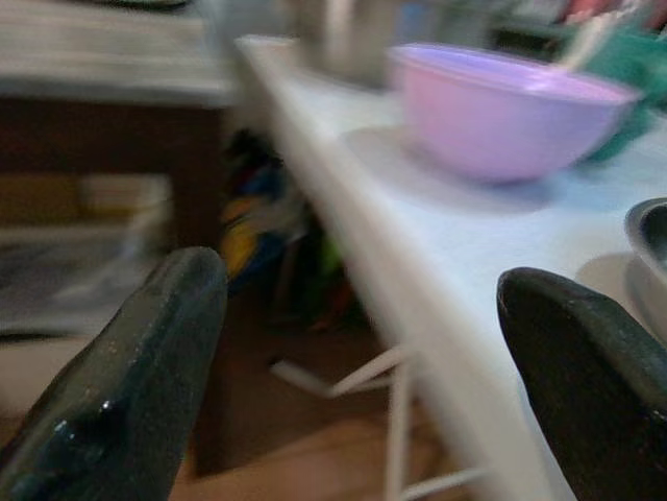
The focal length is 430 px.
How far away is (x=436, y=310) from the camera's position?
170 mm

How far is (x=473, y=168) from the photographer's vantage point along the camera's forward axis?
23.7 cm

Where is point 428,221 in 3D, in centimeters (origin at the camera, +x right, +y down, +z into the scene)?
(5.0, -1.5, 22.5)

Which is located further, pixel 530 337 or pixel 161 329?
pixel 530 337

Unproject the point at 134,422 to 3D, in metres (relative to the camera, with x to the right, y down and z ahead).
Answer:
(-0.027, 0.024, 0.058)

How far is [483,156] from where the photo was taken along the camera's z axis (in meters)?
0.226

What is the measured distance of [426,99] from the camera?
0.223 m

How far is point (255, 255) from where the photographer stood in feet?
2.685

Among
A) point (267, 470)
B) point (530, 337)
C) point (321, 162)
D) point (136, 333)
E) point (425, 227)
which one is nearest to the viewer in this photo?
point (136, 333)

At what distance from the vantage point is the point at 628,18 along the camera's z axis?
0.887 ft

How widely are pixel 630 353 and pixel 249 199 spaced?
0.804 m

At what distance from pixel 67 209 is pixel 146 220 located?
0.151 meters

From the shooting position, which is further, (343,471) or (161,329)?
(343,471)

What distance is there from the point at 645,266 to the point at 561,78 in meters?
0.175

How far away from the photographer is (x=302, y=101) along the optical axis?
36.9 cm

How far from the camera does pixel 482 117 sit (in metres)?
0.209

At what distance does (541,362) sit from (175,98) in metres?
0.362

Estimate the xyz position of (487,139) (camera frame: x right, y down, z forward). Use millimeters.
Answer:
(78, -57, 217)

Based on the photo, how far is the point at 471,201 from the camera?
9.78 inches

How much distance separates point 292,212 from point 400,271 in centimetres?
64.7

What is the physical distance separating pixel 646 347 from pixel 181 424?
76mm

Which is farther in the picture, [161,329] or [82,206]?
[82,206]

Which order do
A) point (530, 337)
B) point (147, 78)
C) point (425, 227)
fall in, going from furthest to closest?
1. point (147, 78)
2. point (425, 227)
3. point (530, 337)
